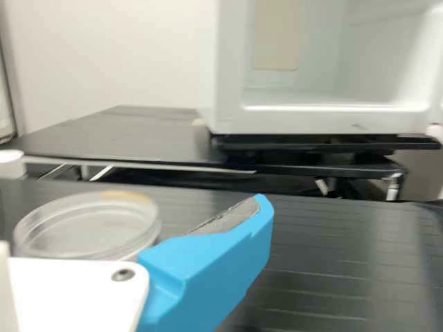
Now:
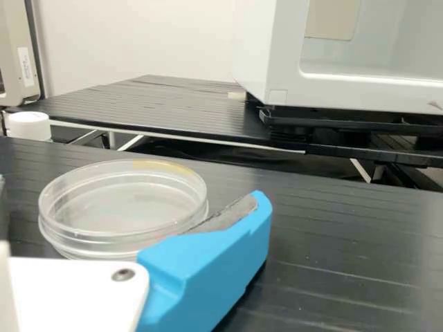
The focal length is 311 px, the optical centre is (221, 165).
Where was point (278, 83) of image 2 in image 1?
[226, 115]
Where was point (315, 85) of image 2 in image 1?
[258, 115]
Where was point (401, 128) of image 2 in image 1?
[336, 148]
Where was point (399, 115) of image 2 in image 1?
[332, 135]
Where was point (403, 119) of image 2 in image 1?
[333, 139]
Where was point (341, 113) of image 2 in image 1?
[283, 137]
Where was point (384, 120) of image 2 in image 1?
[320, 141]
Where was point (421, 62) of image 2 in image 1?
[357, 86]
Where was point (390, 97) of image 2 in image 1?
[322, 121]
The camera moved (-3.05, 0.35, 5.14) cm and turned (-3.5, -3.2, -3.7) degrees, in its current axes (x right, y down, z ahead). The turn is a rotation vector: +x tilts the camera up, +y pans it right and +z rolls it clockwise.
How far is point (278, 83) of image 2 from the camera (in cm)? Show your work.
In image 1: (226, 115)
Lens distortion: small
Corrected for the turn = (226, 115) rotated by (3.5, 3.2, 3.7) degrees = (247, 96)
Shift in x = 247 - 278 = -31 px
Pixels from centre = 247 - 221 = 26 px
Depth = (focal length * move right - pixels from centre * move ahead) / shift = (311 * (-3.05) - 26 * 5.14) / (-31) = (-948.55 - 133.64) / (-31) = -1082.19 / (-31) = 34.9 cm
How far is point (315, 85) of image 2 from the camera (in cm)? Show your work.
In image 1: (258, 115)
Lens distortion: small
Corrected for the turn = (258, 115) rotated by (3.5, 3.2, 3.7) degrees = (280, 98)
Shift in x = 280 - 315 = -35 px
Pixels from centre = 280 - 221 = 59 px
Depth = (focal length * move right - pixels from centre * move ahead) / shift = (311 * (-3.05) - 59 * 5.14) / (-35) = (-948.55 - 303.26) / (-35) = -1251.81 / (-35) = 35.8 cm
